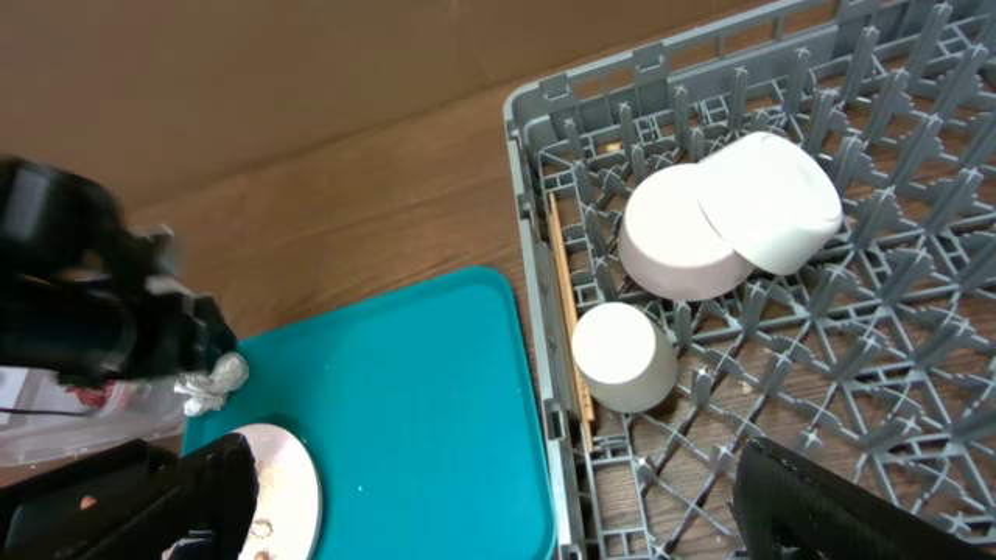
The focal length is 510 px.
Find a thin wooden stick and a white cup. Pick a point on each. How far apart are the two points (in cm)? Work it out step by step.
Thin wooden stick: at (554, 215), depth ~ 53.2 cm
White cup: at (620, 344), depth ~ 33.9 cm
Offset in the image plane ~ 11.2 cm
Depth offset = 53.2 - 33.9 = 19.3 cm
Straight-line distance = sqrt(offset in the image plane**2 + depth offset**2) = sqrt(11.2**2 + 19.3**2) = 22.3 cm
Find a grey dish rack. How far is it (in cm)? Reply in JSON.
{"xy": [883, 318], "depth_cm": 39.3}
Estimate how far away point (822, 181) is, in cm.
38.6
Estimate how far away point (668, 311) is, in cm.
45.2
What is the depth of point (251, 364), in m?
0.607
